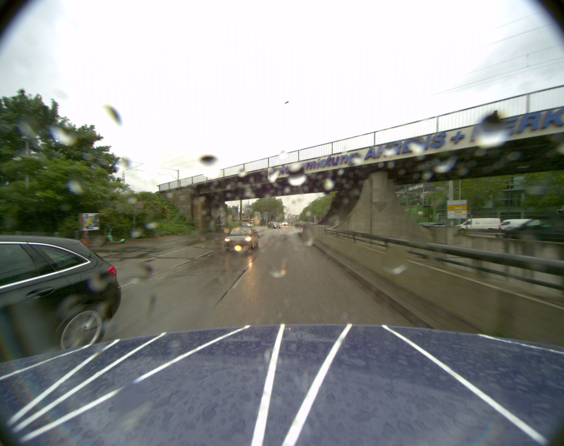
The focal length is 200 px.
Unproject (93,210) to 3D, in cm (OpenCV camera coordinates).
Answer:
(-1348, -108, 1408)

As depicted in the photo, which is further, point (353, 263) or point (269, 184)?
point (269, 184)

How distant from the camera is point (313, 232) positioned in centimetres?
1610

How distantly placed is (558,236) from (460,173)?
37.7 feet

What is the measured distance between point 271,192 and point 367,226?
1380 cm

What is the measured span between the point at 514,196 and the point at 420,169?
63.4 m

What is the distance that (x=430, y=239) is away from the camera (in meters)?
13.4

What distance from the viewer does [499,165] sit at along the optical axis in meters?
12.5

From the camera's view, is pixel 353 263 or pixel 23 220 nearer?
pixel 353 263

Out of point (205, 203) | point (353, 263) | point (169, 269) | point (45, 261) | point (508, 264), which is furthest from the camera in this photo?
point (205, 203)

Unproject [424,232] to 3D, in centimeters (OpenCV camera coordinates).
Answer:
(951, 48, 1332)

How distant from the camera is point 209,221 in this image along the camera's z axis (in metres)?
27.2

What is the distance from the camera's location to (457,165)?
12469 mm

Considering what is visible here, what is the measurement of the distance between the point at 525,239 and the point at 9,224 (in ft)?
99.4

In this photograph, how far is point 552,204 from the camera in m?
40.9

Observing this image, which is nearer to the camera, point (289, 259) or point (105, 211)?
point (289, 259)

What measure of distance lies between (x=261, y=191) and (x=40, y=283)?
2322 cm

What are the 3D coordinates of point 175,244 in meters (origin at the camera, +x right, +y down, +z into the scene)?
(-8.20, 1.42, 15.11)

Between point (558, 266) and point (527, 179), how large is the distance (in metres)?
50.6

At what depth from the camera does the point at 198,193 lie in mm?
26352

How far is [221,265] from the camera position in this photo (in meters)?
8.24

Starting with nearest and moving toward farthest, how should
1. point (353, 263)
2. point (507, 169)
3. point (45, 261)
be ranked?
point (45, 261)
point (353, 263)
point (507, 169)

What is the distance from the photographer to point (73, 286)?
7.58 ft
